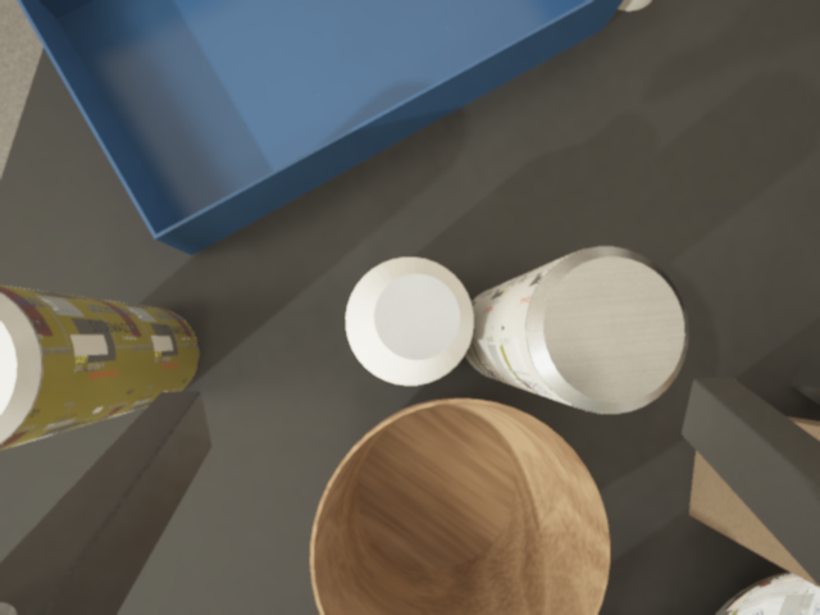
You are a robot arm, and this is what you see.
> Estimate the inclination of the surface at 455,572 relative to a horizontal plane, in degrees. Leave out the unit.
76
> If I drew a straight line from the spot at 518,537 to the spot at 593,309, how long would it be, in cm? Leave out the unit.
16
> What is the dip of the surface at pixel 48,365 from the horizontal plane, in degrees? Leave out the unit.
89
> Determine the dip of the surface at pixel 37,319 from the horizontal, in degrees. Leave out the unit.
90
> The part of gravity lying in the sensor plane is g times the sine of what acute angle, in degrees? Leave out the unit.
5
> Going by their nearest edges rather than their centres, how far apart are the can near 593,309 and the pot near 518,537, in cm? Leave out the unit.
1
